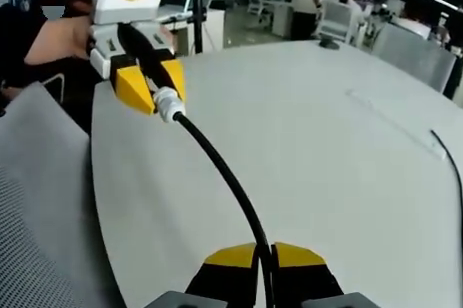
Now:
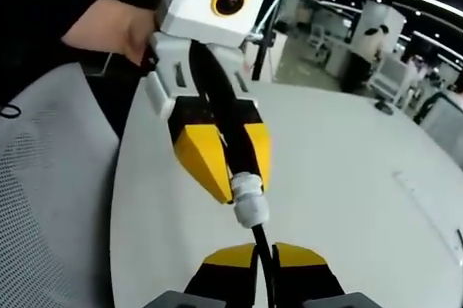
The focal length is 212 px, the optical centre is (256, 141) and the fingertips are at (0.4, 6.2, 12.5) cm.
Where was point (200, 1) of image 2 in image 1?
out of view
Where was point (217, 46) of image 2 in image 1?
[137, 22]
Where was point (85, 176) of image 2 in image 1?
[66, 171]
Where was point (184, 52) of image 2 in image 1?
[113, 32]
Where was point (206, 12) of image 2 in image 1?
[121, 0]
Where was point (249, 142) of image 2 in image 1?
[165, 71]
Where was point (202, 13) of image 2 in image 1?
[119, 2]
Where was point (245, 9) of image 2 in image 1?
out of view
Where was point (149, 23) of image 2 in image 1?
[86, 23]
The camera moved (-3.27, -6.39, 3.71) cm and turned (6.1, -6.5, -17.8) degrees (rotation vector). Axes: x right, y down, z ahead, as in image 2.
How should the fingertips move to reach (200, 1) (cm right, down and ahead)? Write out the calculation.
Match in image 1: out of view, so can't triangulate
Depth by eye ≈ 13.5 cm
Right of the camera ≈ -4.4 cm
Down from the camera ≈ -10.9 cm
Offset = (right, down, depth) − fingertips = (-4.4, -10.9, 13.5) − (0.4, 6.2, 12.5) = (-4.8, -17.1, 1.0) cm
Between the fingers? no
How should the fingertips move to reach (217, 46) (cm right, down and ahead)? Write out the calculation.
Match in image 1: (137, 22)
Lens distortion: too large to triangulate
Depth by eye ≈ 17.9 cm
Right of the camera ≈ -3.6 cm
Down from the camera ≈ -8.7 cm
Offset = (right, down, depth) − fingertips = (-3.6, -8.7, 17.9) − (0.4, 6.2, 12.5) = (-4.0, -14.9, 5.4) cm
Between the fingers? no
